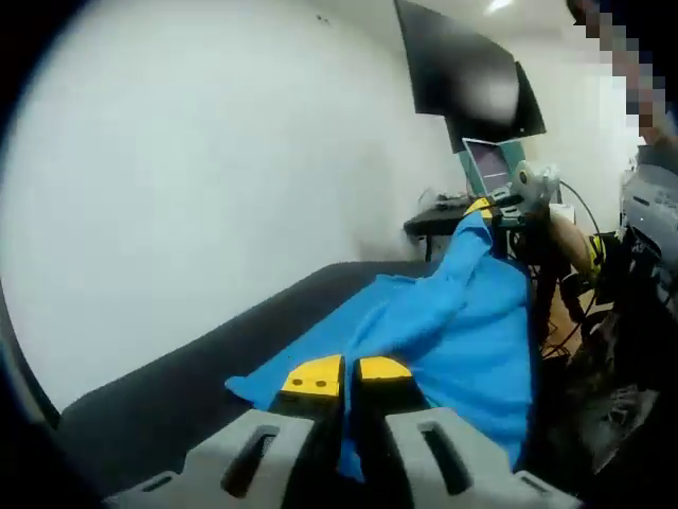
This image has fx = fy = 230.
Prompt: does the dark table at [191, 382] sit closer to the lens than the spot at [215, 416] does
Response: No

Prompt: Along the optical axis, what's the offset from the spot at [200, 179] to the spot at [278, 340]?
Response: -99 mm

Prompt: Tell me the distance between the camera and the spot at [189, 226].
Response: 500 mm

